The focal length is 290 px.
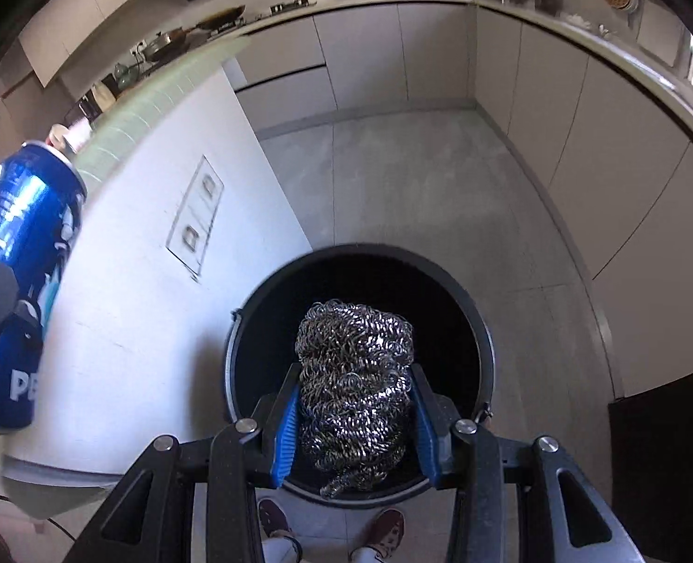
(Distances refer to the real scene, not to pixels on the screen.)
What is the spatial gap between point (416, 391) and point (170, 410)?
30.1 centimetres

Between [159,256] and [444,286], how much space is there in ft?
1.011

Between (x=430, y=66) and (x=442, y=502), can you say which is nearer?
(x=442, y=502)

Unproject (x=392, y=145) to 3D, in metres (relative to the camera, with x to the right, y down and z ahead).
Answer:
(0.242, -0.731, 1.397)

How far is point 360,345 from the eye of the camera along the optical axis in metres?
0.096

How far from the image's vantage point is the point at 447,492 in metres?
0.630

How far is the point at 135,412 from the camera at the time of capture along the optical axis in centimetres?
20.3

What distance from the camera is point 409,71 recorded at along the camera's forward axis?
129.9 centimetres

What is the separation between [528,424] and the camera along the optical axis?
670 millimetres

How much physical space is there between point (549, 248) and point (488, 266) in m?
0.302

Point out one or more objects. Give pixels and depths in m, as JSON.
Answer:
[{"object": "round black trash bin", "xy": [483, 336], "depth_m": 0.216}, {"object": "green-topped counter", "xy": [132, 266], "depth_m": 0.236}, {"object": "silver steel-wool scouring ball", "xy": [354, 387], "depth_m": 0.089}]

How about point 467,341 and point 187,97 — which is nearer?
point 467,341

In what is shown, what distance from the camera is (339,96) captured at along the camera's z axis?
147.3 cm

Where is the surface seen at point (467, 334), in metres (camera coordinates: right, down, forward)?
(0.103, 0.044, 0.225)

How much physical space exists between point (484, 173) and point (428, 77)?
2.397ft

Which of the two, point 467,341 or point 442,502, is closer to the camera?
point 467,341

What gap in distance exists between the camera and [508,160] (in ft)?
3.928

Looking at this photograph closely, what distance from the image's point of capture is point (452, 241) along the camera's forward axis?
1.037 meters
